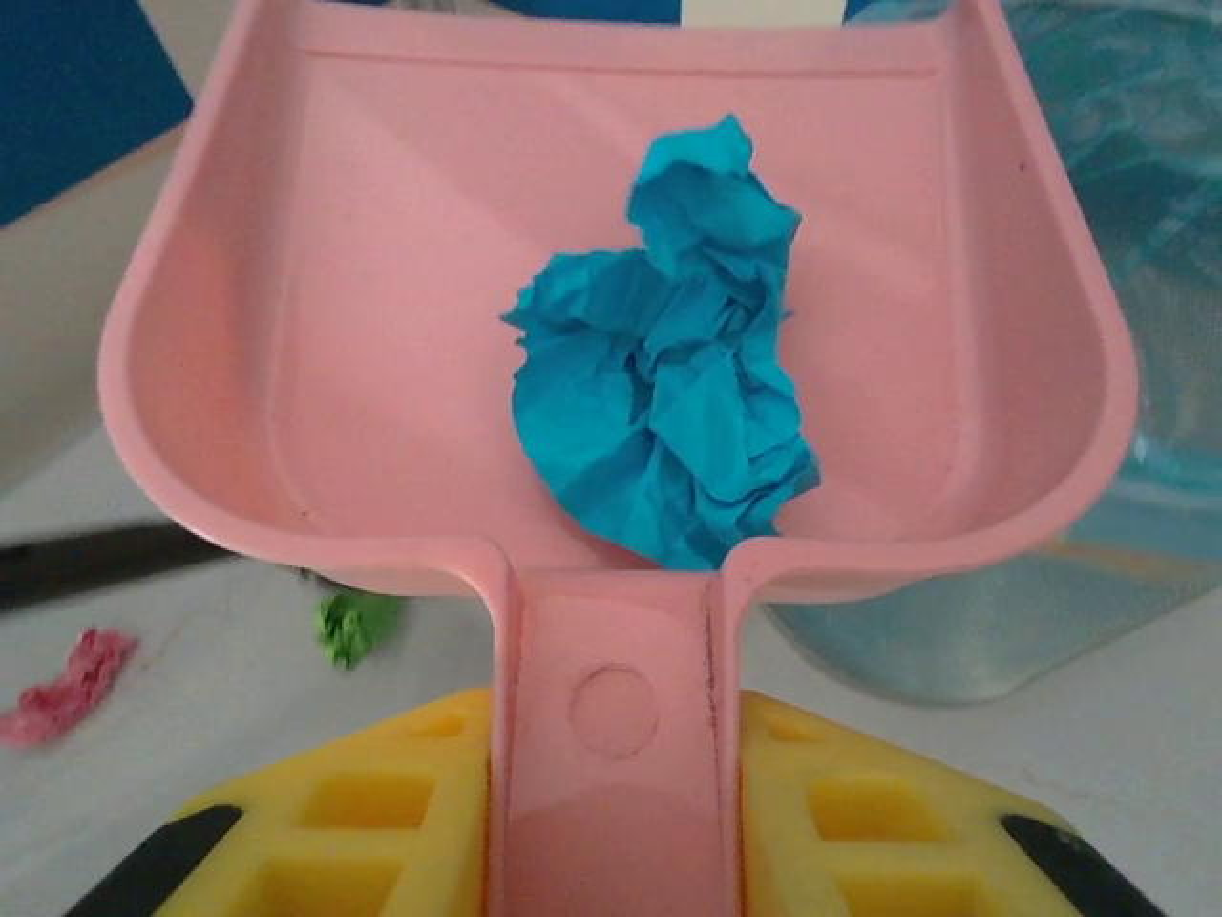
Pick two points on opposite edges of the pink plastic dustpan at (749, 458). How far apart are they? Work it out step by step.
Physical span ≈ 11.9 cm
Edges: (123, 458), (1119, 458)
Span in pixels = 1119 - 123 = 996 px
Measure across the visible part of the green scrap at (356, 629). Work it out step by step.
Physical span ≈ 4.6 cm
Edges: (318, 624), (390, 635)
Span in pixels = √((390 - 318)² + (635 - 624)²) = 73 px
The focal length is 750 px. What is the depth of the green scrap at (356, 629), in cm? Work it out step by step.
Depth = focal length × physical span / span in pixels = 750 × 4.6 / 73 = 47.3 cm
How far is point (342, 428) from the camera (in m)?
0.12
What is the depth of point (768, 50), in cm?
15.2
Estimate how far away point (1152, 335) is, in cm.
36.7
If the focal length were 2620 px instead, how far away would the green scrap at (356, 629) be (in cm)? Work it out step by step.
Depth = focal length × physical span / span in pixels = 2620 × 4.6 / 73 = 165.1 cm
